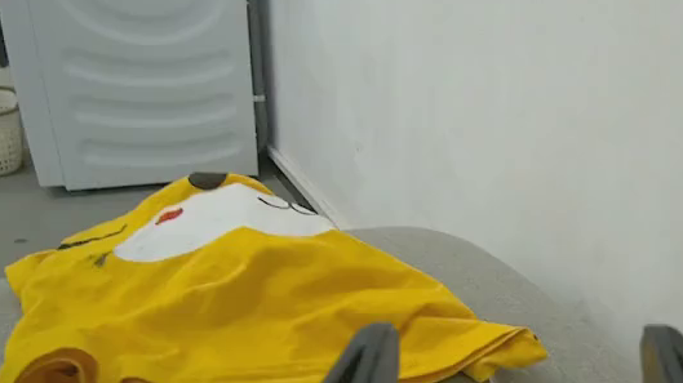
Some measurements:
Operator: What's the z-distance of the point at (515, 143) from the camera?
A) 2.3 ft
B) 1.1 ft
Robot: A
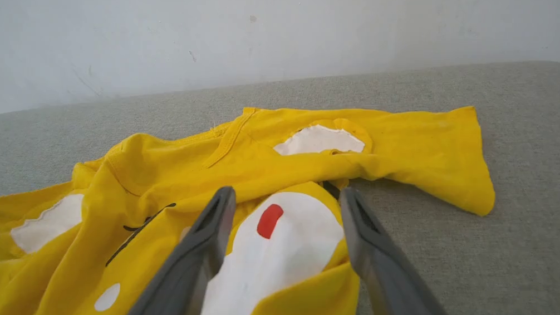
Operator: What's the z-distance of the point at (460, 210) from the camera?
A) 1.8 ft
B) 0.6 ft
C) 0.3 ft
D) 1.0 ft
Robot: B
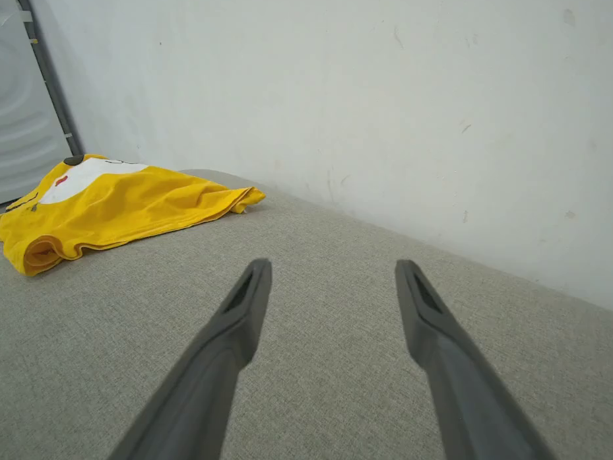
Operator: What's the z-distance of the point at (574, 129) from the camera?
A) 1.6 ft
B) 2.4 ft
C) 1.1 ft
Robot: C
